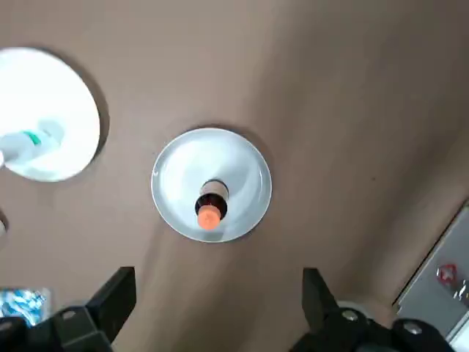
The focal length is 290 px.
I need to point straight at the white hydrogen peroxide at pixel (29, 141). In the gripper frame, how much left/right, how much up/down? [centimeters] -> left 27.0, up 7.3
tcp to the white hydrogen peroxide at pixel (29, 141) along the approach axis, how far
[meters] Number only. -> 0.226
